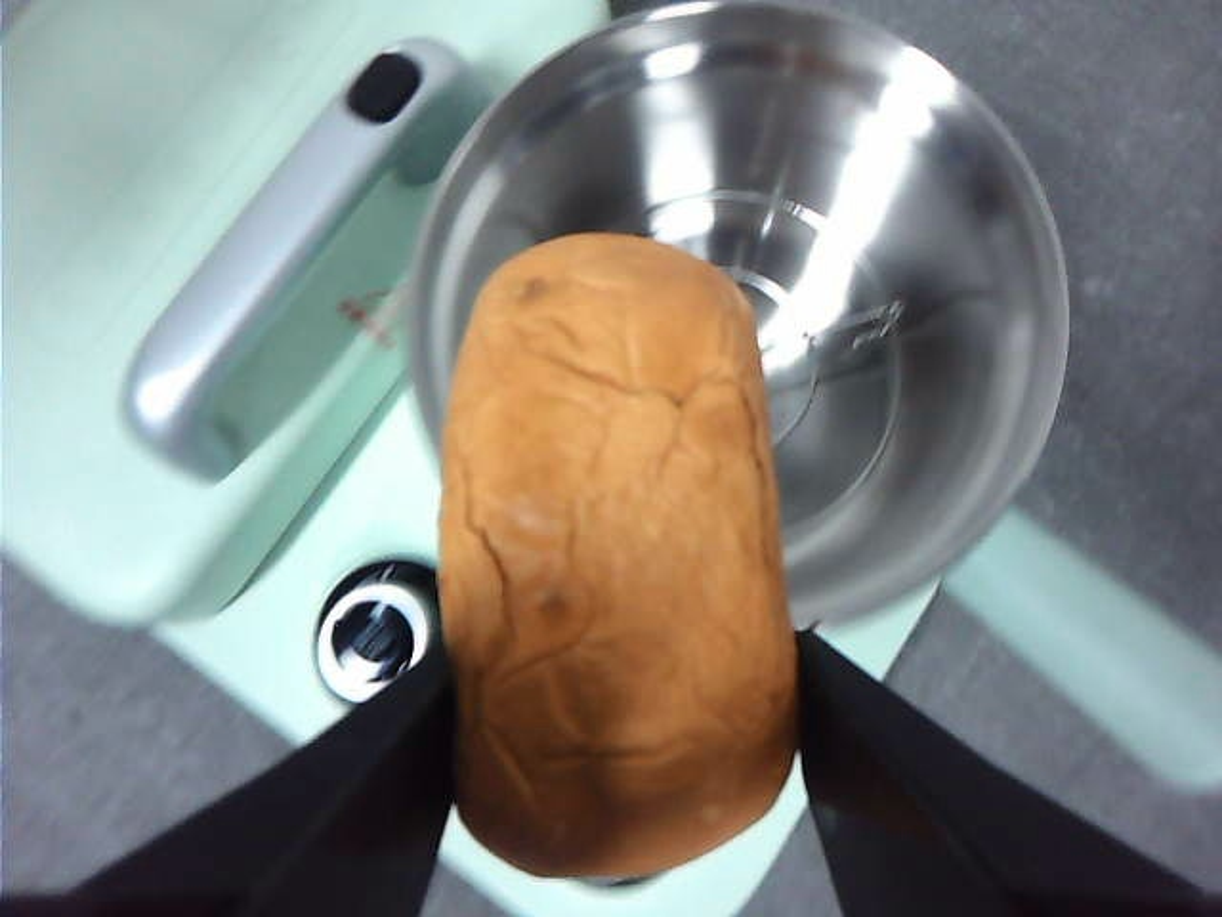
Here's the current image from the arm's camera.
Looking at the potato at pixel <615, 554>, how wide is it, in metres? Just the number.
0.042
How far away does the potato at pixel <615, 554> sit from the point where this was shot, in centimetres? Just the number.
10.1
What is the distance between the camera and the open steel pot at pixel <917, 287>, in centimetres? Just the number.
23.6
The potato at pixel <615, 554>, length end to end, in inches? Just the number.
3.2
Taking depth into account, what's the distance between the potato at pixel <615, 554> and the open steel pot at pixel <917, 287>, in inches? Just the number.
6.6
